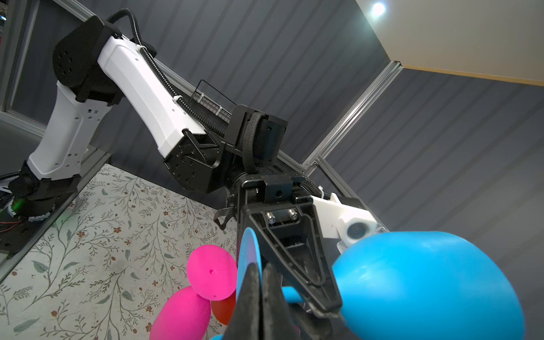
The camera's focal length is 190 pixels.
- depth of the spot at (x=330, y=93): 0.79m.
- the spot at (x=193, y=234) to the spot at (x=330, y=93) dist: 0.76m.
- distance from camera to the spot at (x=201, y=243): 0.70m.
- the spot at (x=193, y=234) z distance from camera: 0.70m.
- distance camera to the spot at (x=68, y=232): 0.46m.
- the spot at (x=327, y=227) z distance from camera: 0.20m.
- distance between the spot at (x=68, y=232) and the spot at (x=327, y=227): 0.61m.
